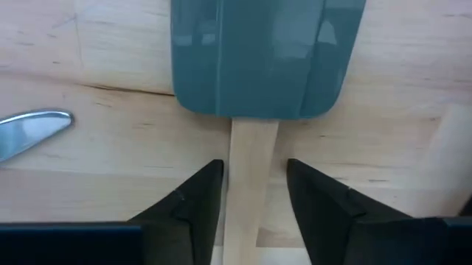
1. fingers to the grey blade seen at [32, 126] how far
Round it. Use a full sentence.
Right now, the grey blade seen at [32, 126] is 9cm from the gripper tips.
